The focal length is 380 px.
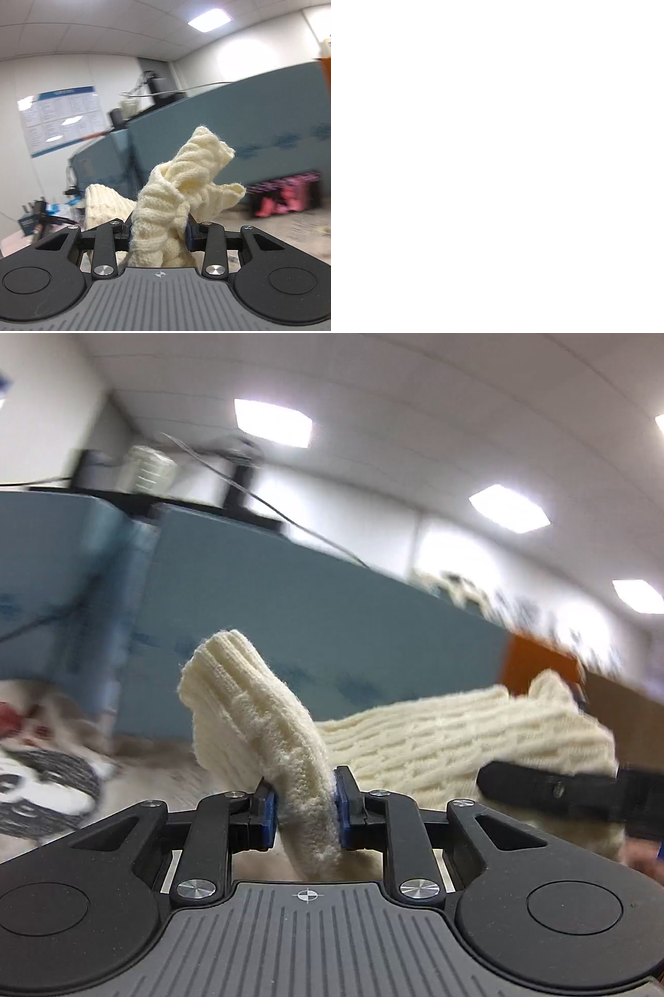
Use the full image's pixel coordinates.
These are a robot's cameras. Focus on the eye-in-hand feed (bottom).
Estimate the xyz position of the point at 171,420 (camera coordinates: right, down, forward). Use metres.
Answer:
(-1.532, -2.440, 2.950)

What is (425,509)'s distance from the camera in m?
3.973

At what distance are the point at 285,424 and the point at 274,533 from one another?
3.141 meters

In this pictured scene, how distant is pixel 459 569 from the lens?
13.041ft

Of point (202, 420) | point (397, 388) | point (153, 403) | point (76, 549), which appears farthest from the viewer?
point (202, 420)

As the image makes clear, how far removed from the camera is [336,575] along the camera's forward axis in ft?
1.296

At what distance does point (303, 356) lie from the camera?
184.0 cm

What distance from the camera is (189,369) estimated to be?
2.080 metres

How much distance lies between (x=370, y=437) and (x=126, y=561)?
306.6 centimetres

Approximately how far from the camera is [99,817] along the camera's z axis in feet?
0.789

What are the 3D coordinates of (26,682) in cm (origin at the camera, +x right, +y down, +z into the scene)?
(-32.3, 1.4, 30.8)

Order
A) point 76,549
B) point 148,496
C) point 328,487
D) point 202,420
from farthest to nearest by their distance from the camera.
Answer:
point 328,487 > point 202,420 > point 148,496 > point 76,549

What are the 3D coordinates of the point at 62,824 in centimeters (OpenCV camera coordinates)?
(-19.6, 11.5, 20.9)

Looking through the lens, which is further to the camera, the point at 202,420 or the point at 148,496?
the point at 202,420

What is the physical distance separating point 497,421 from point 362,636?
8.203 ft

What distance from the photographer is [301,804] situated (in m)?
0.113

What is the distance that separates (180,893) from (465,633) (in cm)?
46.1

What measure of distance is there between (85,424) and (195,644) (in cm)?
328.8

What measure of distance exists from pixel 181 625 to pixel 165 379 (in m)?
3.155

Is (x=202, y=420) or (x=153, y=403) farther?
(x=202, y=420)

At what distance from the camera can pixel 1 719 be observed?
0.852ft

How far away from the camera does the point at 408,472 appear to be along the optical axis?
3261 mm

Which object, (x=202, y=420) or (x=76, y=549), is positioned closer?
(x=76, y=549)
